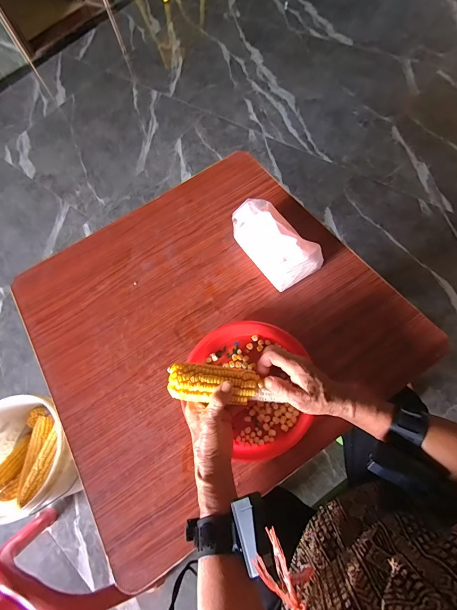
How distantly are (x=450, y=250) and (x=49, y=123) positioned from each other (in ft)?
6.86

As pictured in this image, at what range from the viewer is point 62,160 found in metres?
1.52

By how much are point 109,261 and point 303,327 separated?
409 millimetres

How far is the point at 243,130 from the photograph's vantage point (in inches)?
60.24

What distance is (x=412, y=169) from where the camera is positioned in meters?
1.39

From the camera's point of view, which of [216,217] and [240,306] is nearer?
[240,306]

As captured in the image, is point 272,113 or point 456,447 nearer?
point 456,447

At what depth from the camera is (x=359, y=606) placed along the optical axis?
0.24 m

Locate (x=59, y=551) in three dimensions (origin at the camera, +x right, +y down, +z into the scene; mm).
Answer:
(-435, 633, 777)

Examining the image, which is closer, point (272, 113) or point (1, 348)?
point (1, 348)

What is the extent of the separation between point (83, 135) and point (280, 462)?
1827 mm

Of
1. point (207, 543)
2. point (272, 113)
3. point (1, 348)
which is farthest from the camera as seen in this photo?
point (272, 113)

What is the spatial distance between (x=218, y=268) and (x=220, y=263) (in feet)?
0.04

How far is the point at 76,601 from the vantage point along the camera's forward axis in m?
0.55

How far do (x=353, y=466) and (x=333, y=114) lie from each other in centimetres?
169.3

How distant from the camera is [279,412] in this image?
454 mm

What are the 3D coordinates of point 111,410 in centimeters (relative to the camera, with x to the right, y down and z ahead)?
(-19.0, 17.1, 49.4)

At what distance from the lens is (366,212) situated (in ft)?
4.02

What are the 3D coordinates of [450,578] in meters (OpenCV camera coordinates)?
(0.166, 0.204, 0.226)

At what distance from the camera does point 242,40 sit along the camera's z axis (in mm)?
1959

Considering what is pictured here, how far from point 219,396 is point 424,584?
0.24 m

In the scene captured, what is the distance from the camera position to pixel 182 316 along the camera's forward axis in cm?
55.5

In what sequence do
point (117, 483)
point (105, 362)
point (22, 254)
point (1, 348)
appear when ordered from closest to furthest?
1. point (117, 483)
2. point (105, 362)
3. point (1, 348)
4. point (22, 254)
